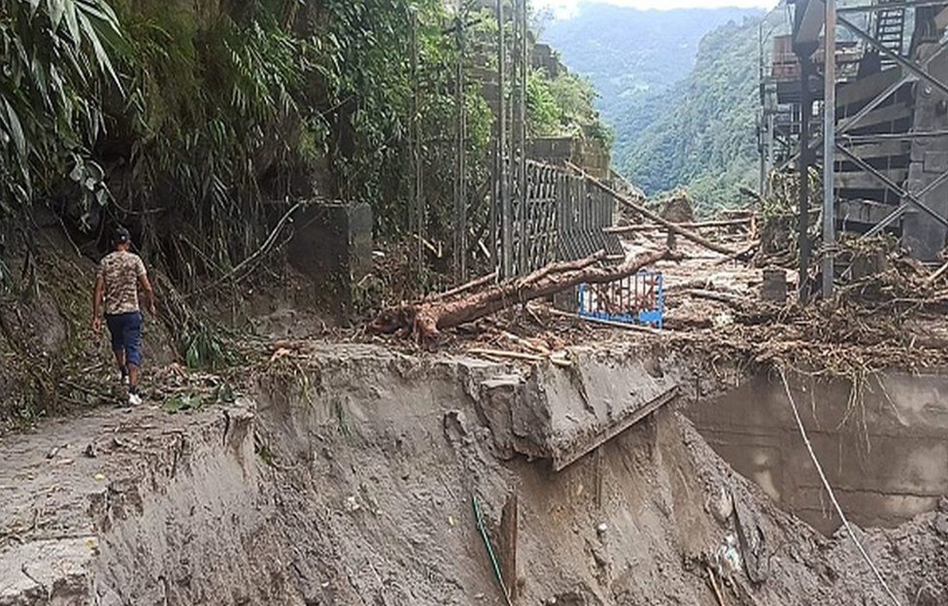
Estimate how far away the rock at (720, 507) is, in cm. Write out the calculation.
Endpoints: (709, 494), (731, 517)
True size: about 29.9 cm
Size in the image = sqrt((731 - 709)^2 + (517 - 494)^2) = 32 px
Focal length: about 870 px
Distance from the camera = focal length * true size / size in the image = 870 * 29.9 / 32 = 812.9 cm
